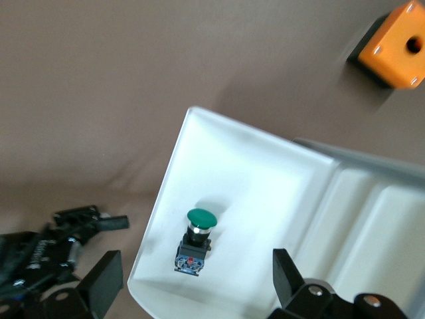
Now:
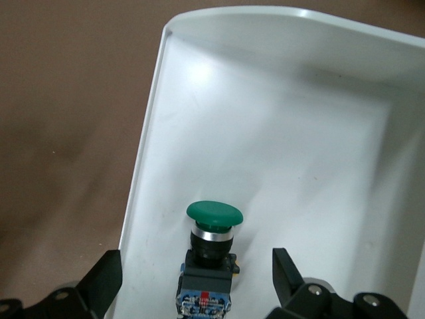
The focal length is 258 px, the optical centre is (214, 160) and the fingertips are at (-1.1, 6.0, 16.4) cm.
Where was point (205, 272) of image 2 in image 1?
[192, 247]
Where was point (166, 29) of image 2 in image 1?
[189, 109]
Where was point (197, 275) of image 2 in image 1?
[188, 248]
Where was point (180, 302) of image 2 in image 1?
[177, 261]
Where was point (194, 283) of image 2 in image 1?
[186, 252]
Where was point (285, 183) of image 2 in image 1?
[245, 205]
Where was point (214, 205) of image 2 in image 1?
[202, 213]
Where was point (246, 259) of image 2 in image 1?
[216, 243]
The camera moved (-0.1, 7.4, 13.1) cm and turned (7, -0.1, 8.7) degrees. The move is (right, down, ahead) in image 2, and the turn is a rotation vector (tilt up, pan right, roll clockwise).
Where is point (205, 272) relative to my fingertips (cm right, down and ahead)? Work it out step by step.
Match in image 1: (192, 247)
Lens distortion: small, but the shift is too small to rely on once the turn is undone
Depth ≈ 16.2 cm
Right of the camera = (x - centre x) * depth / focal length = (205 - 214) * 16.2 / 258 = -0.6 cm
Down from the camera = (y - centre y) * depth / focal length = (272 - 160) * 16.2 / 258 = 7.0 cm
Offset = (right, down, depth) - fingertips = (-0.6, 7.0, 16.2) - (-1.1, 6.0, 16.4) = (0.5, 1.0, -0.2) cm
If I closed now, would that point be between the fingertips? maybe
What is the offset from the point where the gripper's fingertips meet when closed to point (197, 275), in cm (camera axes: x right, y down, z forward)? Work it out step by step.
Match in image 1: (188, 248)
Lens distortion: small, but the shift is too small to rely on once the turn is undone
Depth ≈ 16.2 cm
Right of the camera = (x - centre x) * depth / focal length = (197 - 214) * 16.2 / 258 = -1.1 cm
Down from the camera = (y - centre y) * depth / focal length = (275 - 160) * 16.2 / 258 = 7.2 cm
Offset = (right, down, depth) - fingertips = (-1.1, 7.2, 16.2) - (-1.1, 6.0, 16.4) = (0.0, 1.2, -0.2) cm
If I closed now, would that point be between the fingertips? maybe
